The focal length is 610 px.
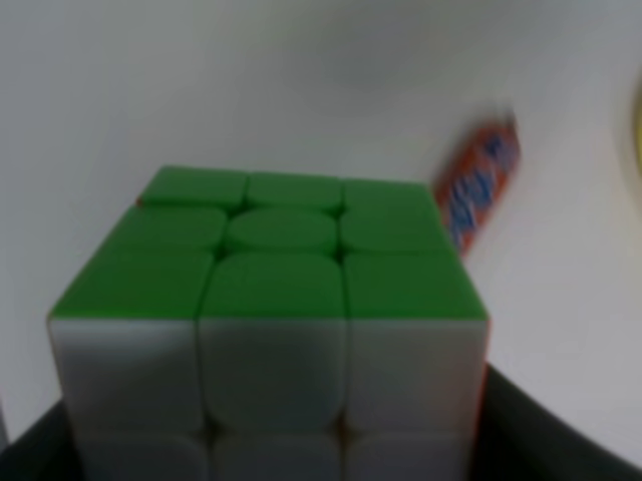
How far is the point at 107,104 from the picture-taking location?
312 millimetres

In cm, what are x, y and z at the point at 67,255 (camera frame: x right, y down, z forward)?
(-13.2, 0.1, 31.5)

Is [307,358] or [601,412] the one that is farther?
[601,412]

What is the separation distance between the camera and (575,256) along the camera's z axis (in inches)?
12.34

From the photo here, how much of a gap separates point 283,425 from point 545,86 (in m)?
0.271

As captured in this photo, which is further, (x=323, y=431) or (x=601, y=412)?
(x=601, y=412)

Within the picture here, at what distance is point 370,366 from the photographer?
87mm

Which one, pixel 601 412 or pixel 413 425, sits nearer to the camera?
pixel 413 425

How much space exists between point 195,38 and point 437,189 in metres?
0.143

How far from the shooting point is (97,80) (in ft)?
1.022

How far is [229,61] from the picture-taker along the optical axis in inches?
12.22

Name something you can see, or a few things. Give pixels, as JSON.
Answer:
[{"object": "cube", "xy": [272, 321]}]

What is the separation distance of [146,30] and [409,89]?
0.135m

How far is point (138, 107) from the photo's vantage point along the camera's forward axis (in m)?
0.312

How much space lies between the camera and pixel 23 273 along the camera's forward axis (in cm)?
31.5

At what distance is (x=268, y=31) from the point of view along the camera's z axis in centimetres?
31.0

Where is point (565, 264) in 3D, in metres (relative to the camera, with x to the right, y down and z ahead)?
(0.120, 0.006, 0.314)

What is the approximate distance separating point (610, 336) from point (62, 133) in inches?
11.61
